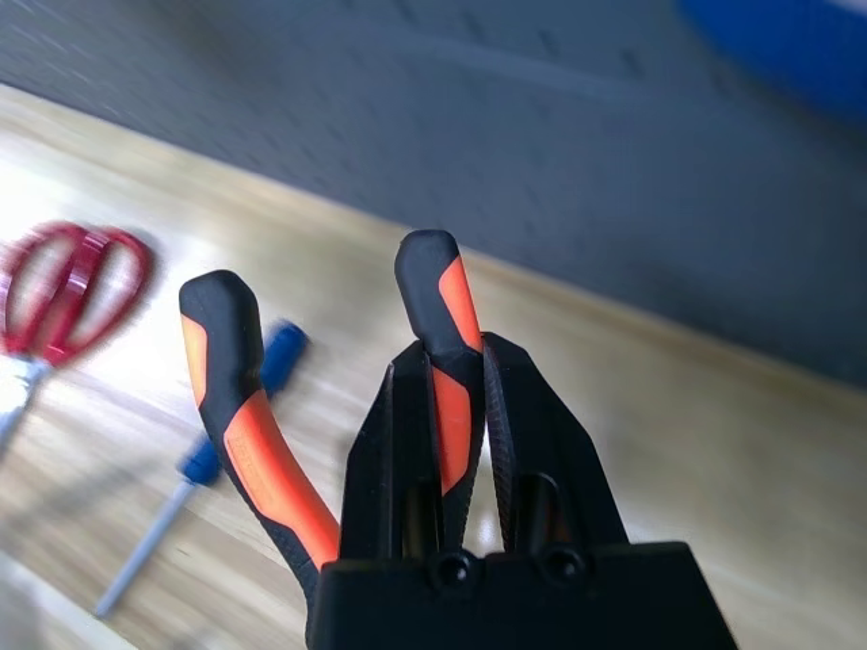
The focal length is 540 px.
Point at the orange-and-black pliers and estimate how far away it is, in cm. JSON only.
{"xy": [389, 581], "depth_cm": 6.3}
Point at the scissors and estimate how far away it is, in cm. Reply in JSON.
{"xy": [44, 341], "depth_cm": 28.1}
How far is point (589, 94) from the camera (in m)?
0.158
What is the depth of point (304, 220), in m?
0.295
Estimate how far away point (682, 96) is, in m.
0.144
